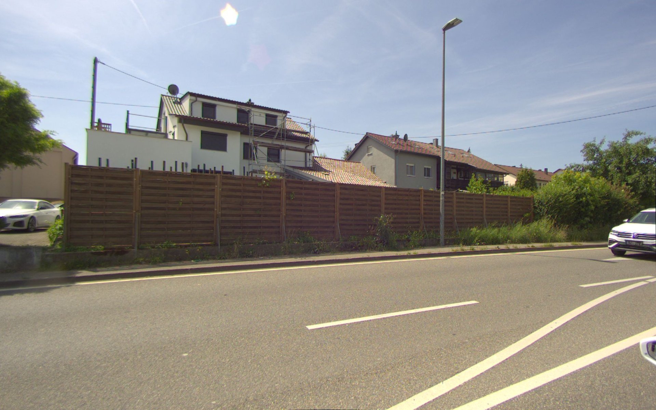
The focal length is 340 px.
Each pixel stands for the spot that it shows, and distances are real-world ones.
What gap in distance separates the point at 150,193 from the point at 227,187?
185 cm

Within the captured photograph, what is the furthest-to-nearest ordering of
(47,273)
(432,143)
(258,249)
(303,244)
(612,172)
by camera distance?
(432,143), (612,172), (303,244), (258,249), (47,273)

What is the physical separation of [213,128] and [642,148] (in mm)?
26856

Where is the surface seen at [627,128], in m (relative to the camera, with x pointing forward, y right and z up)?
(21.68, 19.17, 4.88)

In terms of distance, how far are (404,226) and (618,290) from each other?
681 cm

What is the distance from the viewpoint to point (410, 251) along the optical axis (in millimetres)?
10154

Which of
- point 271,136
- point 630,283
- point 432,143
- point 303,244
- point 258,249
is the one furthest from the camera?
point 432,143

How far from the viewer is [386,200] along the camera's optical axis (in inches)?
473

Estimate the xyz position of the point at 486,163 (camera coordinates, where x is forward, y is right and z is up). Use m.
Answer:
(42.57, 19.66, 5.37)

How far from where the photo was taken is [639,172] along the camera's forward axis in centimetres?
1989

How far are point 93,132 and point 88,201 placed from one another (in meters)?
12.0

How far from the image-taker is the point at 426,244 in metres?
12.0

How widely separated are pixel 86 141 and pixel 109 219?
12.0m

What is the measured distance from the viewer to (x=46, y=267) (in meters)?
6.86

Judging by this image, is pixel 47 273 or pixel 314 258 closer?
pixel 47 273

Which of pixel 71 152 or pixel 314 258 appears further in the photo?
pixel 71 152

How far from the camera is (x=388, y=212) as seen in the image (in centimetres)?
1155

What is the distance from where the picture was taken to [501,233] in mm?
14031

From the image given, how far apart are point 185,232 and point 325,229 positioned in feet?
13.6

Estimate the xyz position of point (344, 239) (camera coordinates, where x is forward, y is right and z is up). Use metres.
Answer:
(10.75, 0.44, -0.98)

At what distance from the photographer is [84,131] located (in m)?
16.7

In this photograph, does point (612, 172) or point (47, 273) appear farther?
point (612, 172)

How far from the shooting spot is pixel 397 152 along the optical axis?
3642cm
